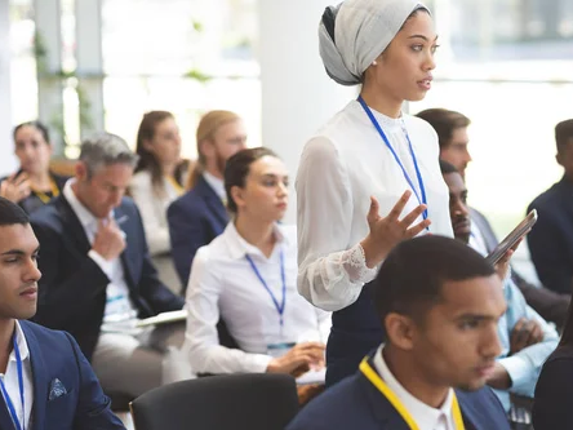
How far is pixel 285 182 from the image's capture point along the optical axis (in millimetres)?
4498

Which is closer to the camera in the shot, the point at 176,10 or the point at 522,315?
the point at 522,315

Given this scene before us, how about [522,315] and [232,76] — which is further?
[232,76]

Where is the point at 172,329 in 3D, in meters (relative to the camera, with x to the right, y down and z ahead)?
(-0.48, 0.49, 4.92)

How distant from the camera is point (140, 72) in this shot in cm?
1127

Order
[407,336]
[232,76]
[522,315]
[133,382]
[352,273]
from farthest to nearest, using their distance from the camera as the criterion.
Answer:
1. [232,76]
2. [133,382]
3. [522,315]
4. [352,273]
5. [407,336]

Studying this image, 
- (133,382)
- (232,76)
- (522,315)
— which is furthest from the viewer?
(232,76)

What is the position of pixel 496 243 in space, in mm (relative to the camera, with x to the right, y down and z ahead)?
(789, 107, 4408)

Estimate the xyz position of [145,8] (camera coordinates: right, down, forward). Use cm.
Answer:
(-140, -204, 1147)

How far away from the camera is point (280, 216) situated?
4400mm

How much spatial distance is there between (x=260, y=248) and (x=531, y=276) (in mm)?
4570

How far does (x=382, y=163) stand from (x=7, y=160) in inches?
357

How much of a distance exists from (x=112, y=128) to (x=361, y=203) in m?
9.12

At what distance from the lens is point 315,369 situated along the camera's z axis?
3.96 m

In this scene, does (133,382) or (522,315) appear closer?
(522,315)

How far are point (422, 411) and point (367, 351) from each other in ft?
2.36

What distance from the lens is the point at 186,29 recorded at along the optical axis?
11.1m

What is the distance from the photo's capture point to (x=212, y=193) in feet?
18.8

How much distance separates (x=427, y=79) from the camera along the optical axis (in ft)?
8.89

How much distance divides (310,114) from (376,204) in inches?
182

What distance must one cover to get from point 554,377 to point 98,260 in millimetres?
2560

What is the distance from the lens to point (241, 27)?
35.1 ft

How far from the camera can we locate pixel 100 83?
11.6 metres
